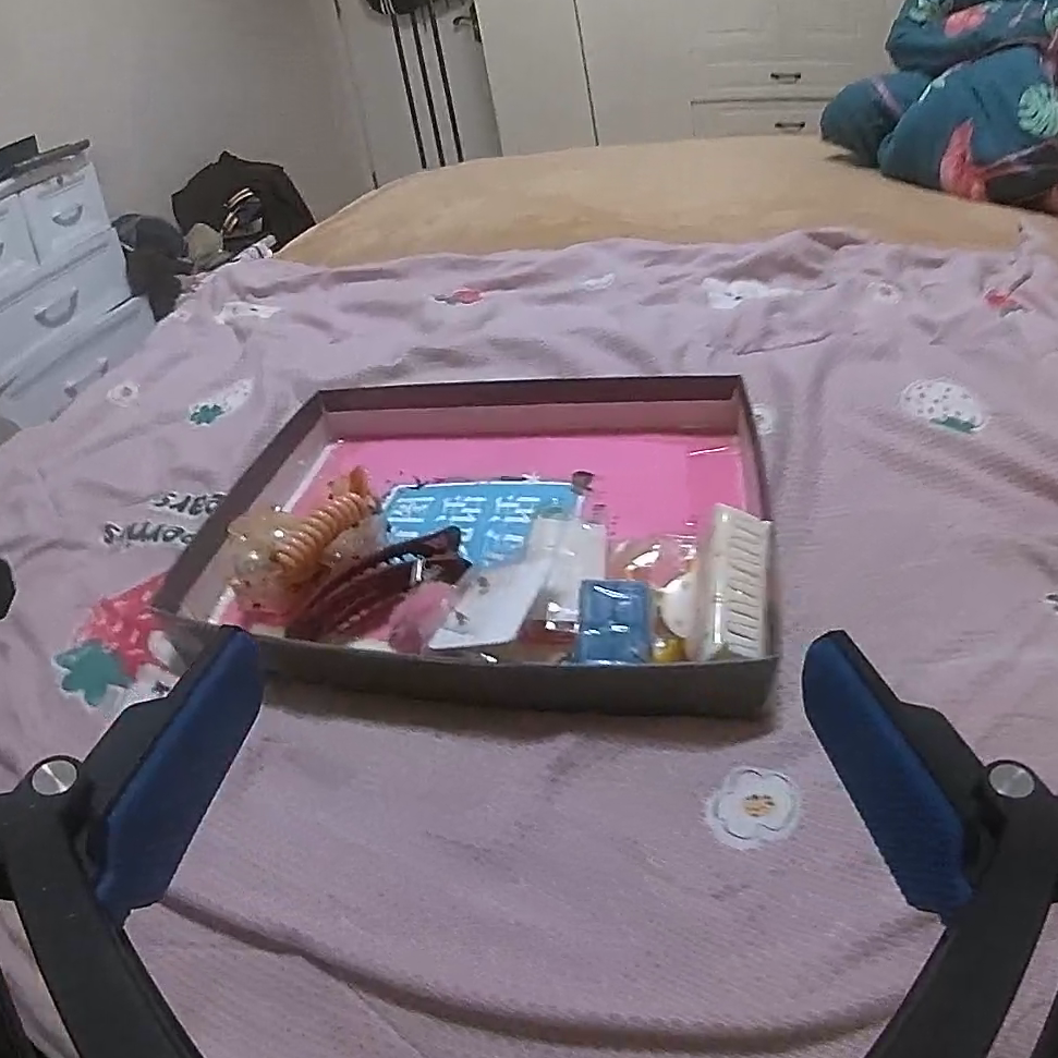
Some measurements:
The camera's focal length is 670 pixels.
The direction the white comb at <742, 581> must move sideways to be horizontally centred in the image is left.
To get to the spot where the white comb at <742, 581> is, the blue block at <611, 621> should go, by the camera's axes, 0.054 meters to the right, 0.015 meters up and 0.001 meters back.
